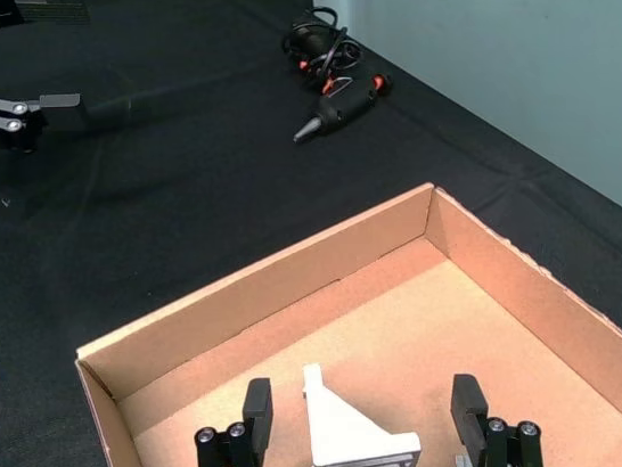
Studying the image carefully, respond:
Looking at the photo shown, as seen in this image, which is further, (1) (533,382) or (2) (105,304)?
(2) (105,304)

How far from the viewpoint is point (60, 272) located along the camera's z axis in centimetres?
27.0

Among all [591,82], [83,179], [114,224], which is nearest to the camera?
[114,224]

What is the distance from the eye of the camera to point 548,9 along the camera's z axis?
0.558 metres

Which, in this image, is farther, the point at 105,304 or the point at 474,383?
the point at 105,304

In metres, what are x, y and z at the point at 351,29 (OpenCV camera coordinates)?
(0.087, -0.436, 0.952)

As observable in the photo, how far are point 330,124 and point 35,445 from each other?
0.902ft

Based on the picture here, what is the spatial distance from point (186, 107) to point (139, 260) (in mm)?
174

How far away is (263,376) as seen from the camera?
22.0 centimetres

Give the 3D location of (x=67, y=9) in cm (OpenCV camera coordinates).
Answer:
(-13.5, -12.5, 25.4)

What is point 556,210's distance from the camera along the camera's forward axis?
29.7 centimetres

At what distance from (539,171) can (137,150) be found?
305 millimetres

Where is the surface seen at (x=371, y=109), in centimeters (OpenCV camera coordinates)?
(5.3, -10.8, 38.9)

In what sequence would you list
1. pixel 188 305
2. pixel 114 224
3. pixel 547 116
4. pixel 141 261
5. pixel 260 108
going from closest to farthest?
pixel 188 305
pixel 141 261
pixel 114 224
pixel 260 108
pixel 547 116

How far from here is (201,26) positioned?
1.697 feet

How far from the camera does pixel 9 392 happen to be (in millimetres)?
220

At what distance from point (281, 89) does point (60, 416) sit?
31.1 cm

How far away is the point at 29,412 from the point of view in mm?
213

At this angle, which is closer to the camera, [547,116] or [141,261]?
[141,261]

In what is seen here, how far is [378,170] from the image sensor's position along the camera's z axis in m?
0.332

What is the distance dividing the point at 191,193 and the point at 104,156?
3.40 inches

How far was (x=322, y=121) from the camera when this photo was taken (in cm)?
35.2

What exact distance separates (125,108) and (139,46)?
12.9cm
